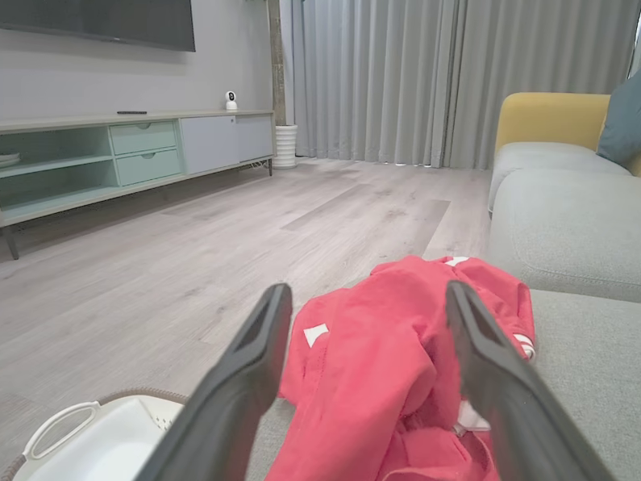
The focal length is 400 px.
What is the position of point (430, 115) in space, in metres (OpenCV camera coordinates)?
(1.032, -1.177, 3.655)

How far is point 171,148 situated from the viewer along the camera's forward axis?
2305mm

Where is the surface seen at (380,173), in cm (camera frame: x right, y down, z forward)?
(52.0, -56.3, 334.1)

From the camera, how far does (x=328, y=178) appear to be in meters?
3.196

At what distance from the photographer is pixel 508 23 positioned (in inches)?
126.32

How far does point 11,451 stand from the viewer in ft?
2.424

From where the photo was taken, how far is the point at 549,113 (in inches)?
99.06

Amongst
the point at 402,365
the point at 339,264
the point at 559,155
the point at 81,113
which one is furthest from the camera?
the point at 81,113

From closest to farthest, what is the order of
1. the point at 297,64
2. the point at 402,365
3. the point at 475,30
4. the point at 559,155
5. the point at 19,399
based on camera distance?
1. the point at 402,365
2. the point at 19,399
3. the point at 559,155
4. the point at 475,30
5. the point at 297,64

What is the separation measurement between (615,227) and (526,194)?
36.1 cm

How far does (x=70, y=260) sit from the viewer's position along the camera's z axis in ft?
5.381

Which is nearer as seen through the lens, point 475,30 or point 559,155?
point 559,155

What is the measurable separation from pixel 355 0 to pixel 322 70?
68.2cm

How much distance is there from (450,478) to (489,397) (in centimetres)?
15.3

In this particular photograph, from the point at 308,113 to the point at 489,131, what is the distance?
5.948 ft

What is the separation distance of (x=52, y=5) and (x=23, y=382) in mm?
1788

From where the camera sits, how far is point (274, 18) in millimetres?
3312

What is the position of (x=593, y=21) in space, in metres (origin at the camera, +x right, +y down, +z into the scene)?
(2.181, -1.772, 2.949)

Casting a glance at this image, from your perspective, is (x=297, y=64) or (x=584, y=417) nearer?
(x=584, y=417)

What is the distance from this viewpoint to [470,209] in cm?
226.0

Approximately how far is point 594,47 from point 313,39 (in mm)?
2499

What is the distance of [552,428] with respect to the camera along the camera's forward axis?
2.23 inches

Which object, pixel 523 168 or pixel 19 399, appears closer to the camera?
pixel 19 399
